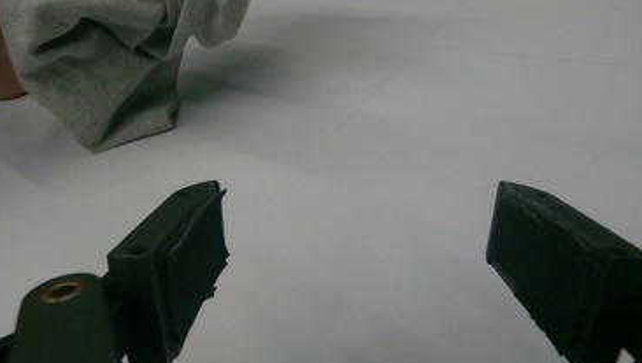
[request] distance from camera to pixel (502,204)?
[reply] 0.091 metres
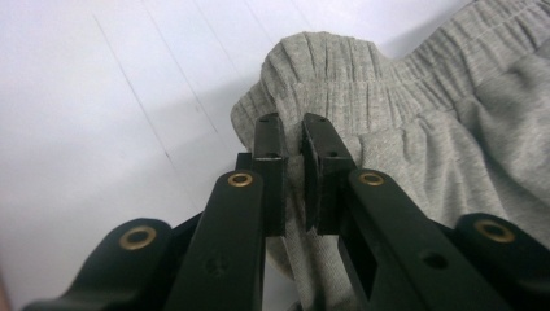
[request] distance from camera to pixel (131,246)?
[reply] 0.058 metres
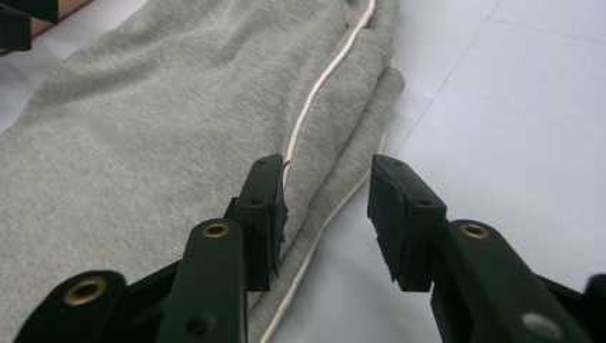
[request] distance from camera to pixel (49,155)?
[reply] 0.196 metres
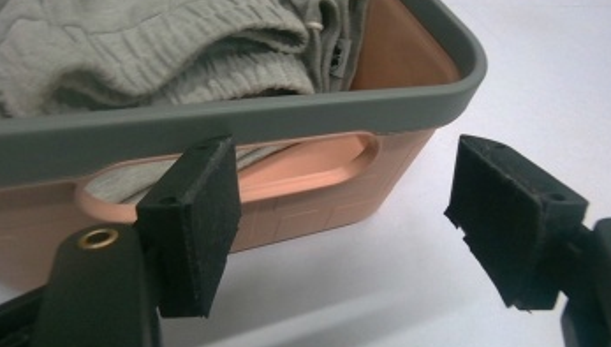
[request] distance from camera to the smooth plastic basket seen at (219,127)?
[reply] 0.094 metres
